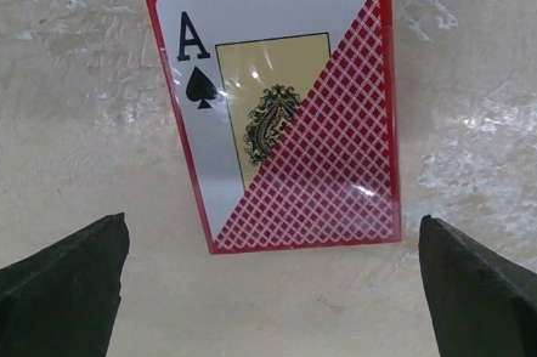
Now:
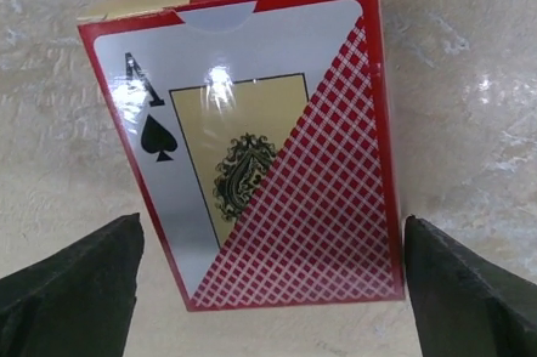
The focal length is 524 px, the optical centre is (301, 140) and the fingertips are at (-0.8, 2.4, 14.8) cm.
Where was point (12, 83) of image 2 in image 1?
[67, 45]
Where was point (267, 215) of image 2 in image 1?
[288, 159]
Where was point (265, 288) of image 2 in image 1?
[281, 230]
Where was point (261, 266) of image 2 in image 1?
[279, 208]
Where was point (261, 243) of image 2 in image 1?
[281, 186]
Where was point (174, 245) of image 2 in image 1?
[204, 188]
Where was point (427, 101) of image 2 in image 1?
[422, 70]
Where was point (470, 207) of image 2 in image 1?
[456, 166]
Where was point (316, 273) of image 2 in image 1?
[327, 215]
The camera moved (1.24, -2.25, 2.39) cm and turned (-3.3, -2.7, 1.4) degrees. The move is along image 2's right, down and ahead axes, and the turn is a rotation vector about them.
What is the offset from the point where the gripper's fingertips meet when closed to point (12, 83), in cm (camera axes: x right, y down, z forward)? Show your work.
Match in image 1: (67, 45)
Lens distortion: small
With the camera's turn undone = (67, 45) rotated by (3.3, 2.7, -1.4) degrees = (91, 21)
Shift in x = 91 - 12 = 79 px
Pixels from centre = 91 - 301 = -210 px
Depth = (focal length × move right - pixels from centre × move ahead) / shift = (524 × 1.24 - (-210) × 2.39) / 79 = (649.76 - (-501.9)) / 79 = 1151.66 / 79 = 14.6 cm
Right of the camera = (x - centre x) × depth / focal length = (12 - 301) × 14.6 / 524 = -8.1 cm
Down from the camera = (y - centre y) × depth / focal length = (83 - 140) × 14.6 / 524 = -1.6 cm
From the fingertips = (right, down, depth) - fingertips = (-8.1, -1.6, 14.6) - (-0.8, 2.4, 14.8) = (-7.3, -4.0, -0.2) cm
Between the fingers? no
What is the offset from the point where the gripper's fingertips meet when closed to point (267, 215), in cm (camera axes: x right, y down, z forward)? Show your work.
Match in image 1: (288, 159)
Lens distortion: small
With the camera's turn undone = (288, 159) rotated by (3.3, 2.7, -1.4) degrees = (313, 129)
Shift in y = 129 - 215 = -86 px
Pixels from centre = 129 - 140 = -11 px
Depth = (focal length × move down - pixels from centre × move ahead) / shift = (524 × (-2.25) - (-11) × 2.39) / (-86) = (-1179 - (-26.29)) / (-86) = -1152.71 / (-86) = 13.4 cm
Right of the camera = (x - centre x) × depth / focal length = (267 - 301) × 13.4 / 524 = -0.9 cm
Down from the camera = (y - centre y) × depth / focal length = (215 - 140) × 13.4 / 524 = 1.9 cm
From the fingertips = (right, down, depth) - fingertips = (-0.9, 1.9, 13.4) - (-0.8, 2.4, 14.8) = (-0.1, -0.5, -1.4) cm
Between the fingers? maybe
